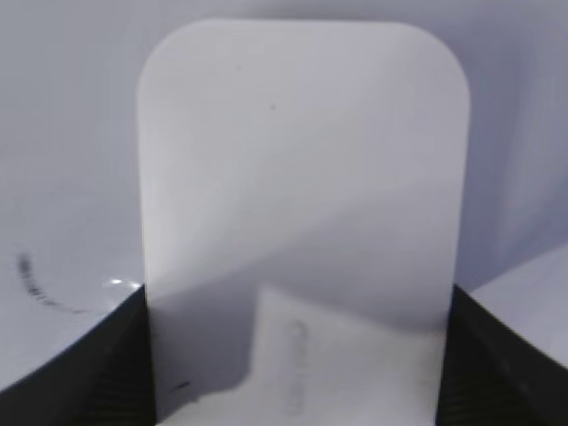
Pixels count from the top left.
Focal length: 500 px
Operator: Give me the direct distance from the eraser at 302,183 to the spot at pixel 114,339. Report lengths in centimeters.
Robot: I get 4.4 cm.
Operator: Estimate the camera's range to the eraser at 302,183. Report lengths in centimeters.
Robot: Close to 9.3 cm.
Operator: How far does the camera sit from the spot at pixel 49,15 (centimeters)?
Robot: About 12.2 cm from the camera.
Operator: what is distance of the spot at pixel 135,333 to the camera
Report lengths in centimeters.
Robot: I'd estimate 9.5 cm.
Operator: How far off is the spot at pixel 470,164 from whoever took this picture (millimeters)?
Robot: Roughly 130 mm from the viewpoint.
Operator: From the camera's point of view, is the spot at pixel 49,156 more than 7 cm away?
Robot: yes
